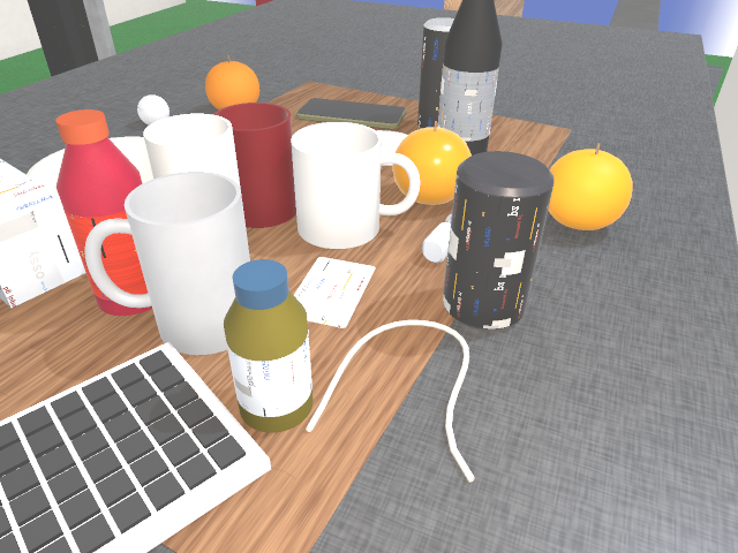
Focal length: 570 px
Estimate the true distance between the spot at pixel (236, 142) and the mug at (343, 183).
A: 10.4 centimeters
B: 16.7 centimeters
A: 10.4 centimeters
Give me the direct distance from the spot at pixel (62, 334) to the phone at (352, 113).
A: 90.5 centimeters
B: 49.3 centimeters
B: 49.3 centimeters
between the can at (495, 237) and the mug at (343, 183) which is further from camera
A: the mug
B: the can
A: the mug
So how far is the can at (495, 237) from the spot at pixel (36, 267)?
A: 36.0 centimeters
B: 22.1 centimeters
A: 36.0 centimeters
How far is the spot at pixel (15, 229) from the spot at pixel (251, 112)?
A: 49.9 centimeters
B: 34.2 centimeters
C: 16.1 centimeters
D: 23.5 centimeters
D: 23.5 centimeters
please estimate depth for the phone at (352, 113)
A: 13.9 centimeters
B: 78.6 centimeters
C: 44.1 centimeters
D: 24.7 centimeters
B: 78.6 centimeters
